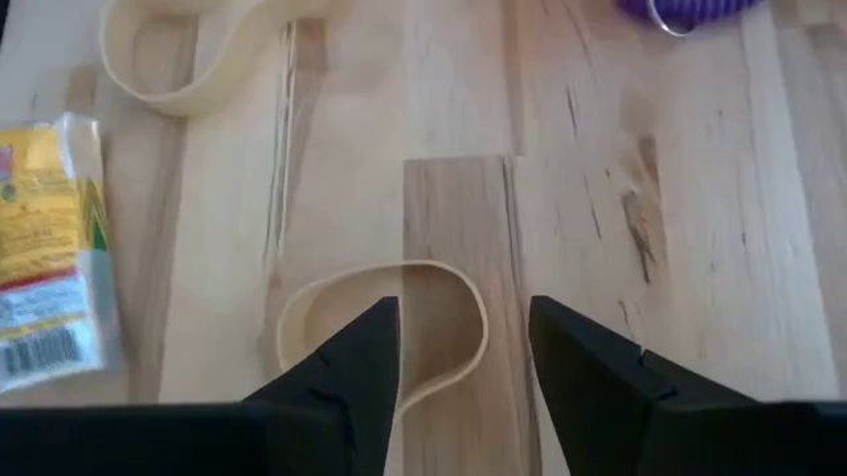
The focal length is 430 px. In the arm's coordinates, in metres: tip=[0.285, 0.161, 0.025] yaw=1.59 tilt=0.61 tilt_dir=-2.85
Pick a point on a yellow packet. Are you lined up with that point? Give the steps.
Yellow packet: at (60, 335)
Spot straight below the gripper: (483, 315)
Offset right in the picture ≈ -0.136 m
Offset up in the picture ≈ -0.008 m
Picture right, in the arm's axes = (cos(yaw), sin(yaw)) = (cos(1.59), sin(1.59)) = (-0.019, 1.000)
Picture up, in the arm's axes = (-sin(yaw), cos(yaw)) = (-1.000, -0.019)
Move = offset right * picture right + offset up * picture up = -0.136 * (-0.019, 1.000) + (-0.008) * (-1.000, -0.019) = (0.011, -0.136) m
Goal = tip + move = (0.285, 0.161) + (0.011, -0.136) = (0.296, 0.025) m
Distance to move = sqrt(0.011^2 + (-0.136)^2) = 0.136 m
Lined up (within 0.02 m)? 0.136 >= 0.02, so no
